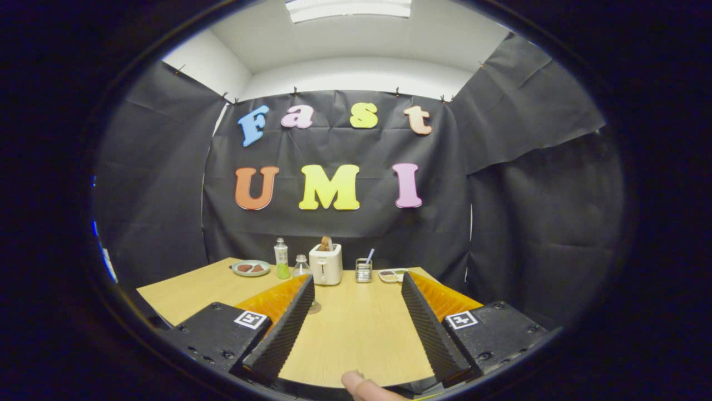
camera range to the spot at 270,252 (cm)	94
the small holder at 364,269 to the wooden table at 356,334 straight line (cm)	42
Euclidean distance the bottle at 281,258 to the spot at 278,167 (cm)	64
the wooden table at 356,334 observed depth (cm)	35
